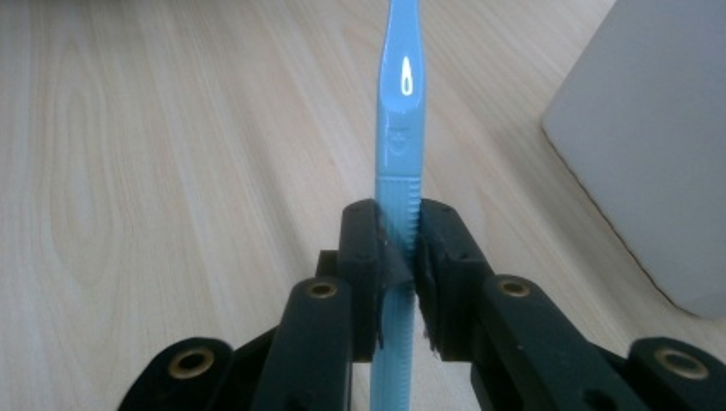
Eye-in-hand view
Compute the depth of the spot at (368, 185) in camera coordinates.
Approx. 20.8 cm.

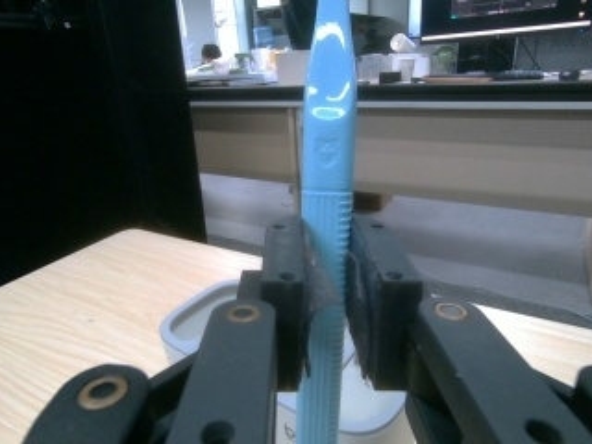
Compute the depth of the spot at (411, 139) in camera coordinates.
Approx. 143.6 cm.

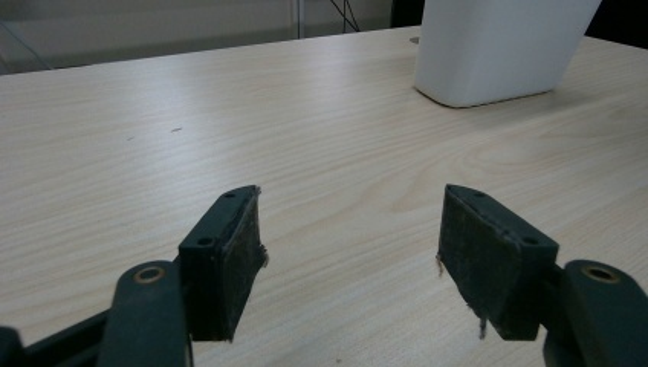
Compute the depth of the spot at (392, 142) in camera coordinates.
Approx. 24.9 cm.

